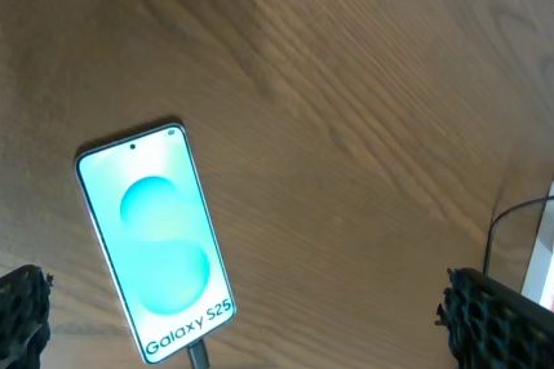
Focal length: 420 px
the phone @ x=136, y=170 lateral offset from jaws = left: 65 mm
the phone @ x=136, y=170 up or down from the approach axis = down
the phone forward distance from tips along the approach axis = 150 mm
